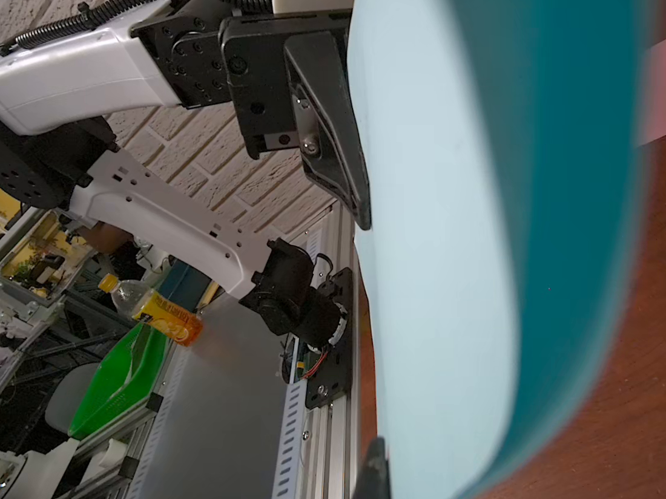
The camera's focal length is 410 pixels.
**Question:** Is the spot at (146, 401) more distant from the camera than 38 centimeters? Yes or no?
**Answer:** yes

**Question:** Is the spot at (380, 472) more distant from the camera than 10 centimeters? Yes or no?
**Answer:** no

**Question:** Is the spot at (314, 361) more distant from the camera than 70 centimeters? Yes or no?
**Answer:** no

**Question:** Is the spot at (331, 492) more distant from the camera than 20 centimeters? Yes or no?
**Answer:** yes

